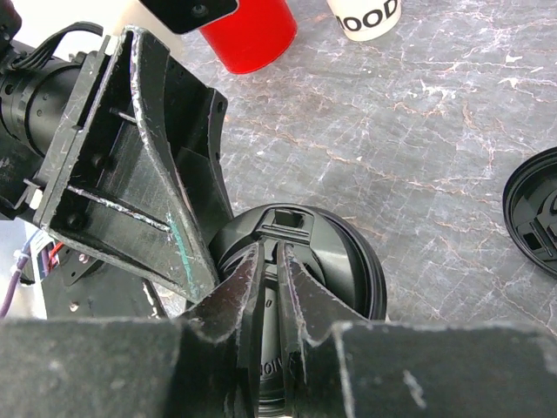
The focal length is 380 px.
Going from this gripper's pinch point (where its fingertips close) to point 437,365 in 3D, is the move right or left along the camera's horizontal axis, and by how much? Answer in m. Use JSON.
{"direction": "right", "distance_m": 0.016}

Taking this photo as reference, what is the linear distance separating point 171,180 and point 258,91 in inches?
11.72

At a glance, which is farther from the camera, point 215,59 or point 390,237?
point 215,59

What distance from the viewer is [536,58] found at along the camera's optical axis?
0.289 meters

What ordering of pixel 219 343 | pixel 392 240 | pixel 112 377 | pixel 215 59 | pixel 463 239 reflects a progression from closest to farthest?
1. pixel 112 377
2. pixel 219 343
3. pixel 463 239
4. pixel 392 240
5. pixel 215 59

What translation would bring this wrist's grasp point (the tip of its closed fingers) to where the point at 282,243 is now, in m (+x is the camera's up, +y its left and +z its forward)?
(0.003, -0.005, 0.007)

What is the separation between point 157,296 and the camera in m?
0.344

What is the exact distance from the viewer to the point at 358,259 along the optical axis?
0.161 meters

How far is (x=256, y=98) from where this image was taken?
1.397 feet

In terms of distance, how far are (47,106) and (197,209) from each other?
9.2 centimetres

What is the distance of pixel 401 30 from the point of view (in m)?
0.374

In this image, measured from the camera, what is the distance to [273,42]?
17.25 inches

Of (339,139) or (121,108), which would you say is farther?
(339,139)

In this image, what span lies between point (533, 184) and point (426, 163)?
7.2cm

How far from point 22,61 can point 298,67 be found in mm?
284

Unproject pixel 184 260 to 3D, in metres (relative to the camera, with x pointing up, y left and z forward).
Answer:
(-0.023, 0.041, 0.164)

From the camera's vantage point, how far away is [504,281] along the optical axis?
0.733 feet

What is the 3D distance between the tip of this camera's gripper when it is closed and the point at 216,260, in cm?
3.6

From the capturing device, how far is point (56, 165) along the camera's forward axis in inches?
6.62

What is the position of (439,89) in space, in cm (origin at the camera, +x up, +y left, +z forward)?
(10.1, -13.5, 31.7)

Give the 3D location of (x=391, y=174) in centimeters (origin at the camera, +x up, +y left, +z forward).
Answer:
(2.7, -8.8, 29.6)

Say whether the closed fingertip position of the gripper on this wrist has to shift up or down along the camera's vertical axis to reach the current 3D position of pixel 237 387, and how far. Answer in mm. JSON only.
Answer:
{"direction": "down", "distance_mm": 18}

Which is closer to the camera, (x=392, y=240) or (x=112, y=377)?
(x=112, y=377)

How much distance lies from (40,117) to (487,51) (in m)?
0.331

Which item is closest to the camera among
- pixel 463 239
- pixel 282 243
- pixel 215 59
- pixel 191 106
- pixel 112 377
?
pixel 112 377

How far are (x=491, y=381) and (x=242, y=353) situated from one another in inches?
2.18

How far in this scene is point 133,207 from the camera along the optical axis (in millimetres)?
171
